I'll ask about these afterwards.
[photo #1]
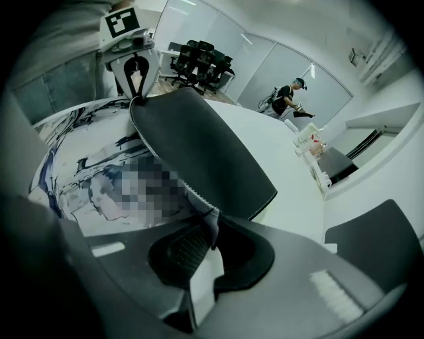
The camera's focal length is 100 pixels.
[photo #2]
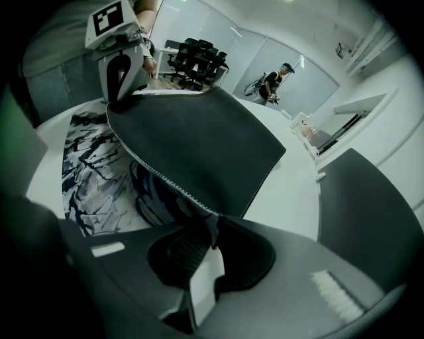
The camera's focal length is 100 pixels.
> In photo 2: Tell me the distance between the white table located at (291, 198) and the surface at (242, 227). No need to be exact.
21 centimetres.
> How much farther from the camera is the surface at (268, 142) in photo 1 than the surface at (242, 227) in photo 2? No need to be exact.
26 centimetres.
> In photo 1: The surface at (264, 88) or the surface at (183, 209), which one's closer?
The surface at (183, 209).
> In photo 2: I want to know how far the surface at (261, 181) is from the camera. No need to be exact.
16 centimetres.
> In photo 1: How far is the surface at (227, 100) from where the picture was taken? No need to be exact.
280 centimetres.
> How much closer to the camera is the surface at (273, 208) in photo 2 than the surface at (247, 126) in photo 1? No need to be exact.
17 centimetres.
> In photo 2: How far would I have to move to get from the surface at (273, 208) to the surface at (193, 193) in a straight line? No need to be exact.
14 centimetres.
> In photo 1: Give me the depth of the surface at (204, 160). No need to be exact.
14 centimetres.
